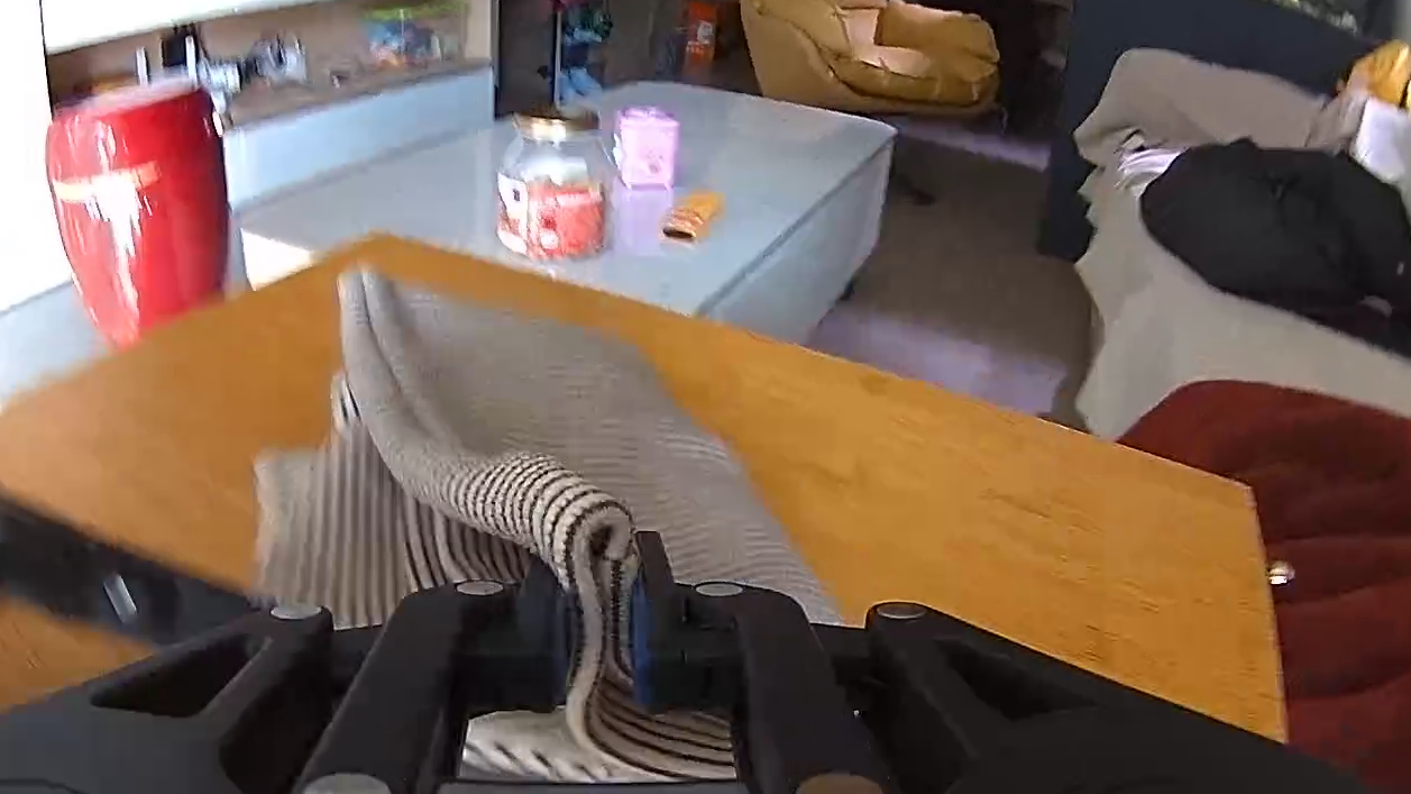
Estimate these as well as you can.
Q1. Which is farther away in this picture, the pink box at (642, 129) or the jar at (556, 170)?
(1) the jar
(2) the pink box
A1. 2

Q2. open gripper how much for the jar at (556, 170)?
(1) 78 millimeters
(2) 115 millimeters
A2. 2

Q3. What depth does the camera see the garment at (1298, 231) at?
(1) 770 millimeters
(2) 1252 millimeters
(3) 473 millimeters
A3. 1

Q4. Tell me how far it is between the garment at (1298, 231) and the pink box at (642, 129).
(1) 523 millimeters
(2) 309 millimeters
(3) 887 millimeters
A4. 3

